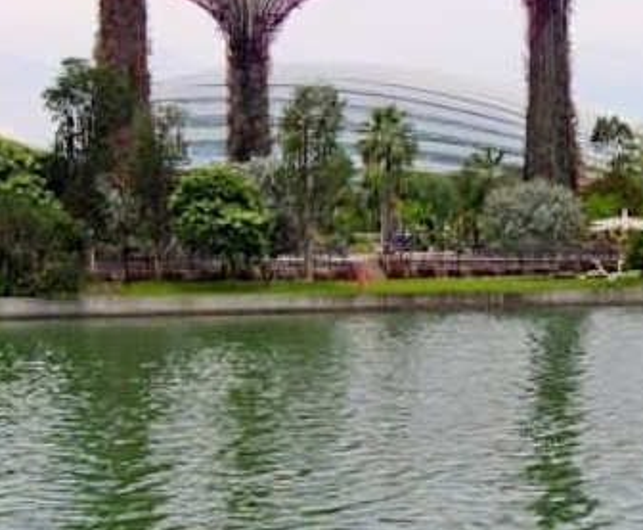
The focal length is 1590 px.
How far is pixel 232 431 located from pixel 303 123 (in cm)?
4930

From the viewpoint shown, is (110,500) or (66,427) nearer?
(110,500)

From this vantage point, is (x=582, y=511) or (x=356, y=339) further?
(x=356, y=339)

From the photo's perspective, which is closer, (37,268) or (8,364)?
(8,364)

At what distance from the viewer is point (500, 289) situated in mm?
64422

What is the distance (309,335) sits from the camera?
1883 inches

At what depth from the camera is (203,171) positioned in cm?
6804

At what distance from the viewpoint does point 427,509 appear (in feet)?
57.3

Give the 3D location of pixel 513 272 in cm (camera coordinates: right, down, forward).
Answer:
(896, 36, 7406)

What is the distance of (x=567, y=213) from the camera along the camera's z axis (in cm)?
7752

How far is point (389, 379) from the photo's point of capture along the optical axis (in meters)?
33.1

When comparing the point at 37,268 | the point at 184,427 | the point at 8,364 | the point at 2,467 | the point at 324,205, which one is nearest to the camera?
the point at 2,467

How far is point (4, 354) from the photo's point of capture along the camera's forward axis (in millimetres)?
40860

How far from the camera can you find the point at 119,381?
33.3m

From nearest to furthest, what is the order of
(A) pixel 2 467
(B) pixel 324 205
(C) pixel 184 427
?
1. (A) pixel 2 467
2. (C) pixel 184 427
3. (B) pixel 324 205

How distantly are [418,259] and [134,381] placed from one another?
41.7 m

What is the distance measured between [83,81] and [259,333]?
71.8 ft

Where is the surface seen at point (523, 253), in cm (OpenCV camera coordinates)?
(978, -55, 7697)

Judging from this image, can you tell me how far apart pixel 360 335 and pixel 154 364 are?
11.5 metres

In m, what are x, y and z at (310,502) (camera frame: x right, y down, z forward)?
(-0.12, 2.68, 18.09)

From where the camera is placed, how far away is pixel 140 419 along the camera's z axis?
26.3m

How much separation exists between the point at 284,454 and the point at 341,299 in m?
39.4

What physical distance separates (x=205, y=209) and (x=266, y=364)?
1109 inches
